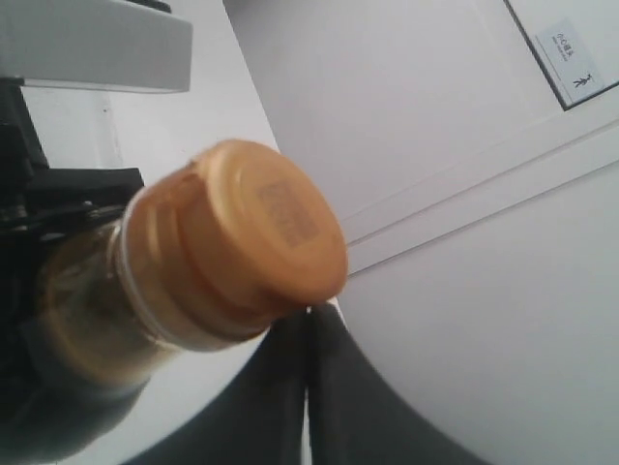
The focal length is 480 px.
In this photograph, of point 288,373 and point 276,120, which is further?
point 276,120

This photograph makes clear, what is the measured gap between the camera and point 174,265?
0.096 metres

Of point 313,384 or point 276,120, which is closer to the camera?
point 313,384

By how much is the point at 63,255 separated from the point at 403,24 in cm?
107.1

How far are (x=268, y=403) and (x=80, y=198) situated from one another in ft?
0.395

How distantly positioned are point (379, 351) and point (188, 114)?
697 mm

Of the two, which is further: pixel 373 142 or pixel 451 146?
pixel 373 142

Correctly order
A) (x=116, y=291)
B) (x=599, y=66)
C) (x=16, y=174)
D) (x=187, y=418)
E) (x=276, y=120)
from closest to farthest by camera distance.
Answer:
(x=116, y=291), (x=16, y=174), (x=187, y=418), (x=599, y=66), (x=276, y=120)

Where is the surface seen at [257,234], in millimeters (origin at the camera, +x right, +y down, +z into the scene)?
(-10, 5, 96)

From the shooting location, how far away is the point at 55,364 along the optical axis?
0.390 feet

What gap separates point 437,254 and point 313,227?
0.926m

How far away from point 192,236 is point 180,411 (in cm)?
31.4

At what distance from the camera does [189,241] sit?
0.095 meters

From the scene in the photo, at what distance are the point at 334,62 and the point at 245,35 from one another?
29.7cm

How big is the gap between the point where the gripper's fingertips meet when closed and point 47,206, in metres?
0.092

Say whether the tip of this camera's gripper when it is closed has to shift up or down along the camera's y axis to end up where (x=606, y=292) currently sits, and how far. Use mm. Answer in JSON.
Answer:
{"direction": "down", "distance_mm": 107}

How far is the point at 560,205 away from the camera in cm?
89.4

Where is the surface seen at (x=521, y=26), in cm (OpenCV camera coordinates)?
(42.6, -37.0, 95.9)

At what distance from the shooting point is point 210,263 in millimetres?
94

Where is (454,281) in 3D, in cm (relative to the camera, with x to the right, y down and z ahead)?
(29.6, 14.0, 97.0)

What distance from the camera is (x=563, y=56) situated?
0.918 meters

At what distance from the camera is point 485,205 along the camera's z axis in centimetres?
95.9

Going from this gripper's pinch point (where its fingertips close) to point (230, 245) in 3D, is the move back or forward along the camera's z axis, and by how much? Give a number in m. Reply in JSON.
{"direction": "back", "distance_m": 0.028}

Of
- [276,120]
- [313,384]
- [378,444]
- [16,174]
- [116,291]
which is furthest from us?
[276,120]

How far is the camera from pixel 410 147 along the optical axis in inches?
40.98

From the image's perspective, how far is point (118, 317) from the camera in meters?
0.113

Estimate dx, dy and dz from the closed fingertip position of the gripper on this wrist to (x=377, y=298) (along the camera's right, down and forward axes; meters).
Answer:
(0.154, 0.158, 0.929)
